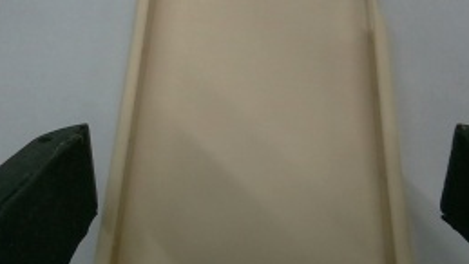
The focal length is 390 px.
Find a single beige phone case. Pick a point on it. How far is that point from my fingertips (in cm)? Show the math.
Where the fingertips would meet: pixel (263, 145), depth ≈ 11.2 cm
Single beige phone case: pixel (258, 150), depth ≈ 10.7 cm
Forward = object depth - fingertip depth = 10.7 - 11.2 = -0.5 cm
Right of the fingertips ≈ -0.2 cm
Down from the fingertips ≈ 0.1 cm
Total distance = √(forward² + right² + down²) = √((-0.5)² + (-0.2)² + 0.1²) = 0.5 cm
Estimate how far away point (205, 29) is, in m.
0.139
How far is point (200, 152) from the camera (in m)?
0.107
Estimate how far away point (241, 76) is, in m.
0.120
